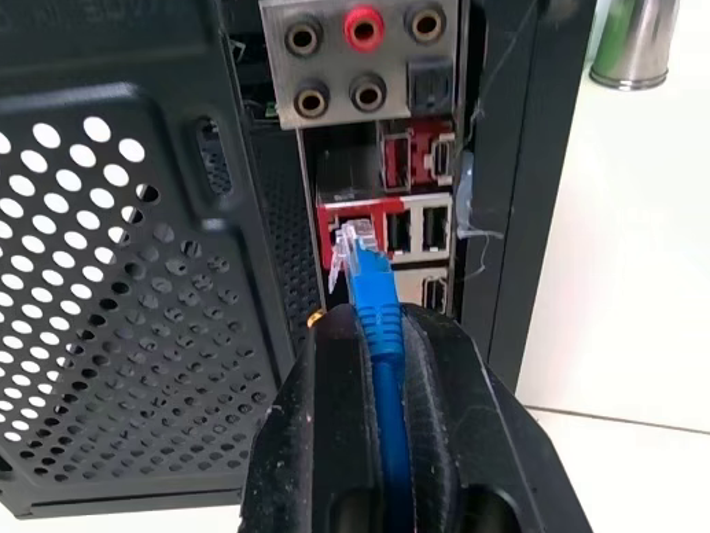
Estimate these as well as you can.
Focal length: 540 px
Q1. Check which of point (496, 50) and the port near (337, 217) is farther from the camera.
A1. The more distant is the port near (337, 217).

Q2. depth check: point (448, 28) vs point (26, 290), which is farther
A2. It's point (26, 290).

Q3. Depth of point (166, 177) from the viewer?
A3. Close to 11.7 cm.

